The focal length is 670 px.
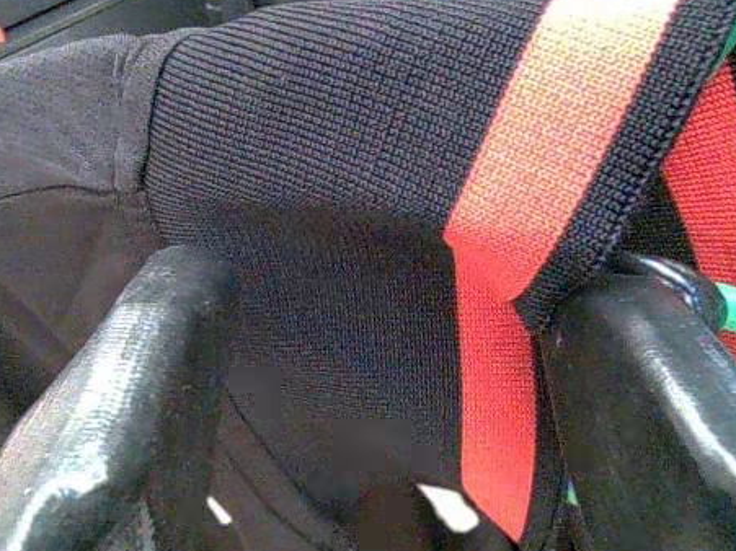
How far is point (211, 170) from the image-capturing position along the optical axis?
0.102 metres

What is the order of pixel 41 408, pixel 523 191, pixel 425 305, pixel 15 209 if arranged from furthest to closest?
pixel 15 209
pixel 425 305
pixel 523 191
pixel 41 408

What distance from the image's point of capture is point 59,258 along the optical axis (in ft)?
0.434

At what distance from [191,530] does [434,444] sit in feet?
0.199

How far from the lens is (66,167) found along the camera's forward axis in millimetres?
119

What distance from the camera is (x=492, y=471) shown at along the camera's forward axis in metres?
0.117

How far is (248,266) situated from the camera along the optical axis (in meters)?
0.111

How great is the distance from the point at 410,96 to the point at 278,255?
0.036 metres

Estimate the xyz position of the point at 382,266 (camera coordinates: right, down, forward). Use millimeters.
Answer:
(2, -2, 101)

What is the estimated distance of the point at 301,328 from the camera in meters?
0.117

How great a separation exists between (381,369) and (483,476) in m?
0.026

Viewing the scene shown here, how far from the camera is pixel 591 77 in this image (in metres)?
0.076

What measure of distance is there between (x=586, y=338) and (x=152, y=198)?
0.073 metres

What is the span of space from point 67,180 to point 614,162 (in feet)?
0.309

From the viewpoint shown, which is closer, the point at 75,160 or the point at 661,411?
the point at 661,411

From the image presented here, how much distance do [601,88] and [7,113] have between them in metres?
0.113

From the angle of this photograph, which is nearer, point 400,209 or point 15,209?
point 400,209

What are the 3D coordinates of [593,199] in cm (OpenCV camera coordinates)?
(2.6, -0.9, 7.8)

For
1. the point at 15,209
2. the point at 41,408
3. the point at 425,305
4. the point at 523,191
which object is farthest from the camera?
the point at 15,209

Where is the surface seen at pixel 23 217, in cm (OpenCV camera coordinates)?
(-6.9, -1.2, 12.9)

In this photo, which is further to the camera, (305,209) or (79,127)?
(79,127)

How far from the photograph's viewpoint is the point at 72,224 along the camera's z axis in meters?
0.124

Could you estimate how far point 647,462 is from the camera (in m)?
0.067
